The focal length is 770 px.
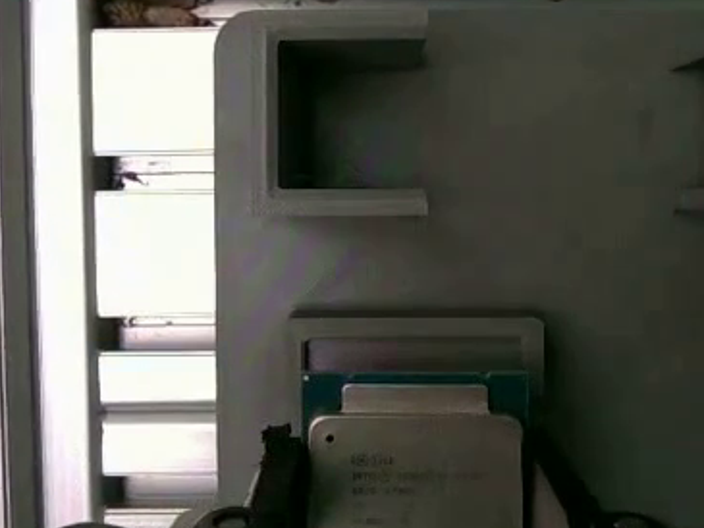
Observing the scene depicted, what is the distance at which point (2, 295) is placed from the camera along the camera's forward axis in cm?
19.0

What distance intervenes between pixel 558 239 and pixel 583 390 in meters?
0.036

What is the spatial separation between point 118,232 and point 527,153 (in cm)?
10.1

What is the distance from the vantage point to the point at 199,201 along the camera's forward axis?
0.187 m

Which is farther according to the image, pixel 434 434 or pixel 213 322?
pixel 213 322

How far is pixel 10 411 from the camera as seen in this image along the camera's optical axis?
0.193 m

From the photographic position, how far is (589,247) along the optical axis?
7.07 inches

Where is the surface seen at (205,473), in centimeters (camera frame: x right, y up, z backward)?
(-3.6, -5.2, -19.5)

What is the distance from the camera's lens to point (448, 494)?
0.506 ft

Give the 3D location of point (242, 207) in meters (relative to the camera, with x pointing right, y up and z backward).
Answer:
(-0.026, 0.014, -0.181)

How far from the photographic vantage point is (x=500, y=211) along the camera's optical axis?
17.9cm

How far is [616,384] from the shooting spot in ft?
0.600

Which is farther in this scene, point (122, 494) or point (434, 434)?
point (122, 494)

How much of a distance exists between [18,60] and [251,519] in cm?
13.2

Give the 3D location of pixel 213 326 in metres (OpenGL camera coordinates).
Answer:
(-0.034, -0.015, -0.192)

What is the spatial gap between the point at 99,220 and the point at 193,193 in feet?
0.081

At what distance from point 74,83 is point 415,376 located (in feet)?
0.356

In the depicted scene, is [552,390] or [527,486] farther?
[552,390]

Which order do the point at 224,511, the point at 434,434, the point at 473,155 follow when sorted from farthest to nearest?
the point at 473,155
the point at 434,434
the point at 224,511

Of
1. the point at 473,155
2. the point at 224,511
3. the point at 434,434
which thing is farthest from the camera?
the point at 473,155

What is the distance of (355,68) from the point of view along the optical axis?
172mm

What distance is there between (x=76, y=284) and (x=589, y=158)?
12.8cm

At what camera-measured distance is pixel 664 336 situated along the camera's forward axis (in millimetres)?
181
